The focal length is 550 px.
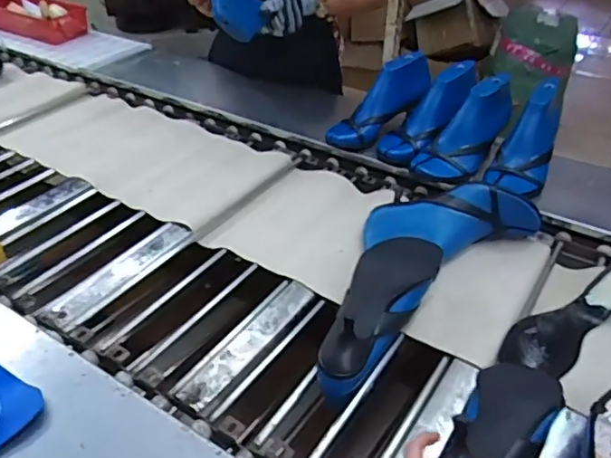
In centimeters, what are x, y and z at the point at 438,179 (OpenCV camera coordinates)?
(24.5, -9.1, 100.8)

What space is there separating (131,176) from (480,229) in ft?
2.22

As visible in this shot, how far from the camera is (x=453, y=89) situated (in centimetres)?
104.4

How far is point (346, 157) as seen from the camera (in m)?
1.15

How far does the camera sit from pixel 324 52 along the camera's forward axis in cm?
138.1

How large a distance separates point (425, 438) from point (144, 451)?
0.994 feet

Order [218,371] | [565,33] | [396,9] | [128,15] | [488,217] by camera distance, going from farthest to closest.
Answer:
1. [565,33]
2. [128,15]
3. [396,9]
4. [488,217]
5. [218,371]

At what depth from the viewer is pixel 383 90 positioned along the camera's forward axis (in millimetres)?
1102

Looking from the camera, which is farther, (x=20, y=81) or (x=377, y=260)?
(x=20, y=81)

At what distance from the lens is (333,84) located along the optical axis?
1.44 m

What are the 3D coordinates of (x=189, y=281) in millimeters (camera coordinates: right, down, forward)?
(-186, 83, 877)

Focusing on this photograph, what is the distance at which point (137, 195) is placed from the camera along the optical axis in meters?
1.05

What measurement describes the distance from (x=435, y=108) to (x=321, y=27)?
43.8cm

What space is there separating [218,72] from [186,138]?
341 mm

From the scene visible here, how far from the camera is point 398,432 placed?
67.9cm

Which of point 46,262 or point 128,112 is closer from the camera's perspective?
point 46,262

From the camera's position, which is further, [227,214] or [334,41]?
[334,41]

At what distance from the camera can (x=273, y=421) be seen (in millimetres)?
669

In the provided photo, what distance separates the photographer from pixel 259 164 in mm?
1145

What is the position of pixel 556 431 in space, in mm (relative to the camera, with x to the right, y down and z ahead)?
(313, 253, 686)

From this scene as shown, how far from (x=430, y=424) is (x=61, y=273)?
61.0cm

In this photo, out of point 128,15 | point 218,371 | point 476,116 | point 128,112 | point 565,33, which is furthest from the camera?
point 565,33

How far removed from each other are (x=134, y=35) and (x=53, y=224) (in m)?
1.13
